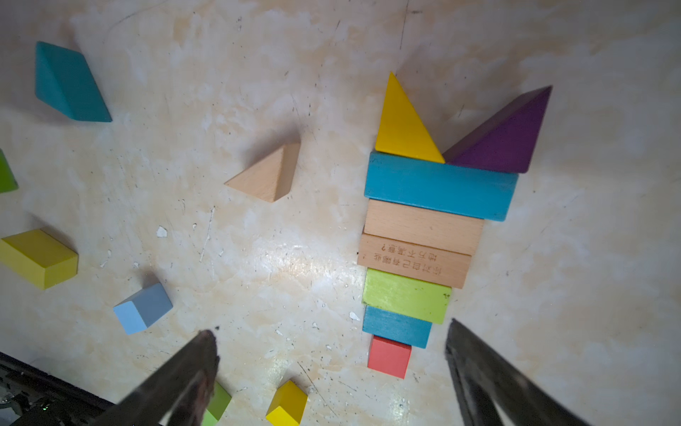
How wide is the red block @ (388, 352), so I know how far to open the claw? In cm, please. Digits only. 3.1
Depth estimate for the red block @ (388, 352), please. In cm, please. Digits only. 19.1
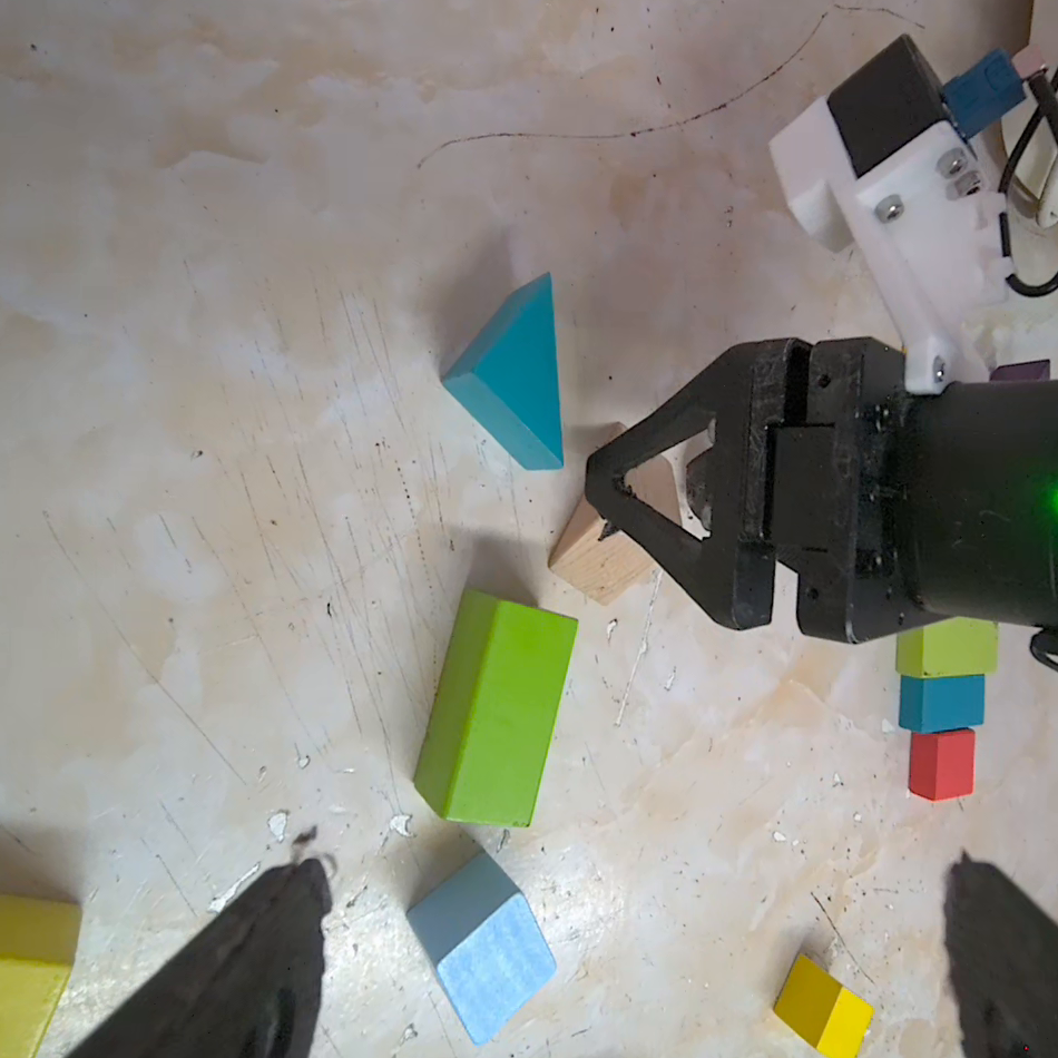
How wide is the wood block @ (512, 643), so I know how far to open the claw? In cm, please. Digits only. 3.8
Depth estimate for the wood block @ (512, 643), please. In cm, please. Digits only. 22.2
